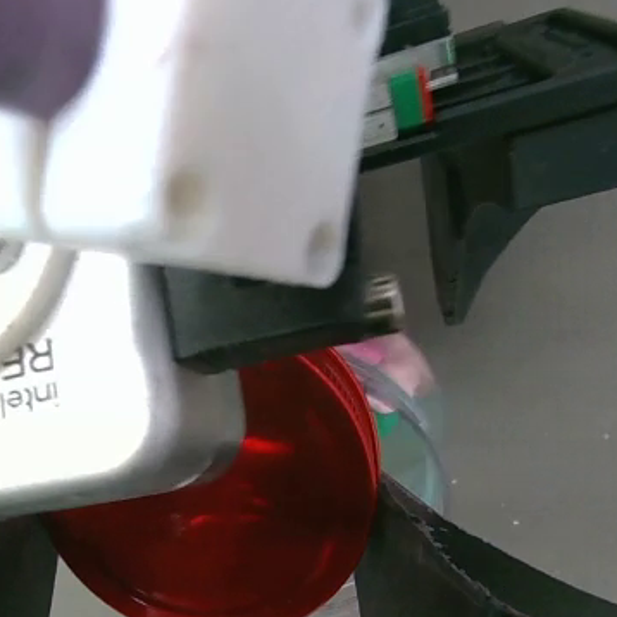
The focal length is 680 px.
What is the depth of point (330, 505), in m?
0.117
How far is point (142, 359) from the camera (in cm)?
5.5
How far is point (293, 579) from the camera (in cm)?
12.1
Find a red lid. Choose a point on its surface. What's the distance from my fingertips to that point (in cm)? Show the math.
Where the fingertips would meet: pixel (208, 481), depth ≈ 14.9 cm
Red lid: pixel (231, 557), depth ≈ 12.3 cm
Ahead = object depth − fingertip depth = 12.3 − 14.9 = -2.6 cm
Right of the fingertips ≈ 0.5 cm
Down from the fingertips ≈ 1.0 cm
Distance = √(ahead² + right² + down²) = √((-2.6)² + 0.5² + 1.0²) = 2.8 cm
